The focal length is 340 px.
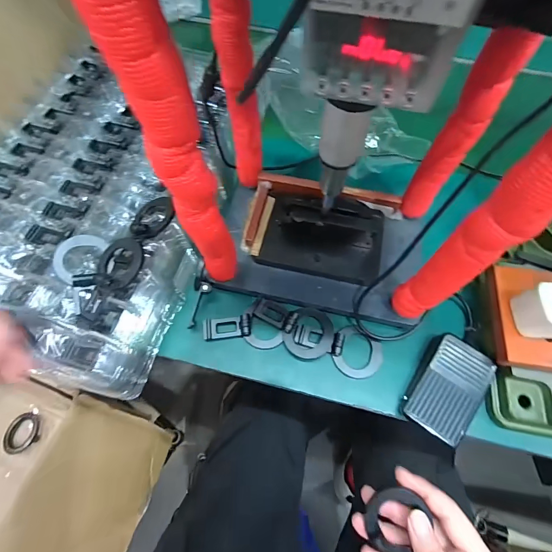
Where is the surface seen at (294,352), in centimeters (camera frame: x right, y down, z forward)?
(2.2, 8.5, 39.1)

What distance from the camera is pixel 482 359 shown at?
0.355m

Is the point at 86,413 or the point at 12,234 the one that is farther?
the point at 86,413

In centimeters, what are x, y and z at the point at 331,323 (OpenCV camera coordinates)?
(6.5, 5.3, 39.4)

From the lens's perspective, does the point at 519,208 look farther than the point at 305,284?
No

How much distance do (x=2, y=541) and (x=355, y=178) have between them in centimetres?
63.8

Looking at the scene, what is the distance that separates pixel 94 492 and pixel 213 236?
46.4 cm

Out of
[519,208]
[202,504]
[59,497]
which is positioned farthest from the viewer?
[59,497]

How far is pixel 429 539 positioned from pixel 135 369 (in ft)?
0.993

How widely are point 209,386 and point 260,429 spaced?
1.955 ft

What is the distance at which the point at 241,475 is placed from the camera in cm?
47.4

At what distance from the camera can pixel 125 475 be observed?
0.569m

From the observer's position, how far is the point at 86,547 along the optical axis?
51.9cm

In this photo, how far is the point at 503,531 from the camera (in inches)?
29.39

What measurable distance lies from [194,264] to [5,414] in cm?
44.2

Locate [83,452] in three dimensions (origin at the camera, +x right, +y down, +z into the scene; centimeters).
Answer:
(-28.0, 25.4, 53.1)

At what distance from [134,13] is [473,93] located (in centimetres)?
25.8

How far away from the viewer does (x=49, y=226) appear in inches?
16.78

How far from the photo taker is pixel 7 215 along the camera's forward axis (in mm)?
415

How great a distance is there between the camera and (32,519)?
48.1 cm

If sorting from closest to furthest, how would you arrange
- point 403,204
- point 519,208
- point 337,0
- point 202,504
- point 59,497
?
1. point 337,0
2. point 519,208
3. point 403,204
4. point 202,504
5. point 59,497

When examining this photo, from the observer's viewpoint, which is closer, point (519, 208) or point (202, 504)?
point (519, 208)

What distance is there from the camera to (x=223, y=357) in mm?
413
